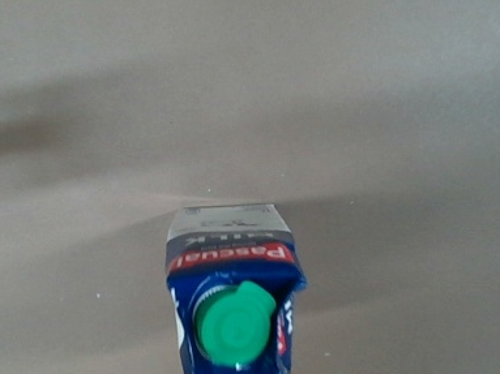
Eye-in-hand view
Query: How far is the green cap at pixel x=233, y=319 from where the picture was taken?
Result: 204 mm.
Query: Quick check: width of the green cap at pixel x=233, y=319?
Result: 32 mm.
